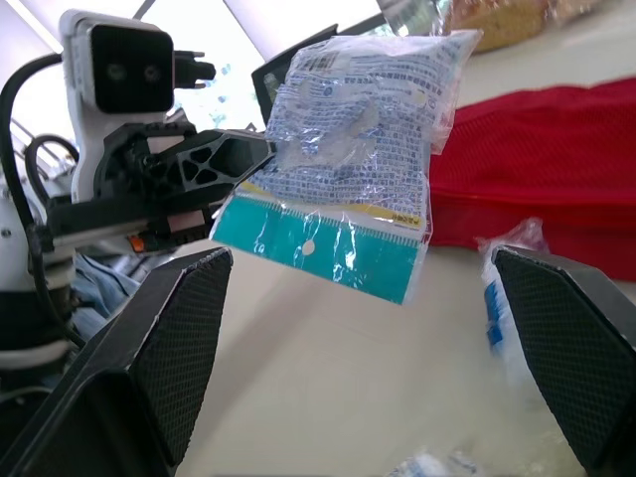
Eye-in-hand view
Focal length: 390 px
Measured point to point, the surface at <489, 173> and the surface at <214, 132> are 23cm apart.
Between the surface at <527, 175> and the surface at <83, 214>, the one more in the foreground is the surface at <83, 214>.
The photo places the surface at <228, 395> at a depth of 32cm.
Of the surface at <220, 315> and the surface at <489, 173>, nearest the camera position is the surface at <220, 315>.
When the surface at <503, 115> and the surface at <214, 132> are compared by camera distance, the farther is the surface at <503, 115>.
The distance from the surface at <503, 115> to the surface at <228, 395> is 34cm.
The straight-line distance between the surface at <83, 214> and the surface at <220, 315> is 11cm.
